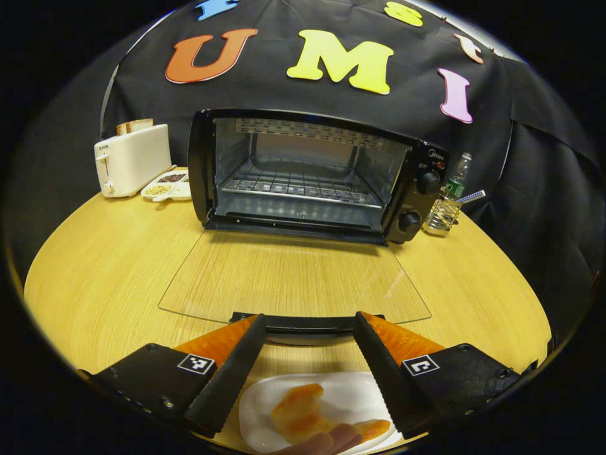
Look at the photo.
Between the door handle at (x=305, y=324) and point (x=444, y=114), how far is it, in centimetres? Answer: approx 81.6 centimetres
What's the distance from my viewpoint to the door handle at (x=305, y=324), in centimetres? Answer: Close to 15.0 centimetres.
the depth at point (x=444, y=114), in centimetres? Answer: About 47.6 centimetres.
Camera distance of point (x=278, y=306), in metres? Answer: The depth is 0.188 metres.
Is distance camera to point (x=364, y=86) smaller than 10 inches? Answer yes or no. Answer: No.
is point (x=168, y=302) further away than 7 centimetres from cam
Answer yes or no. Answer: Yes.
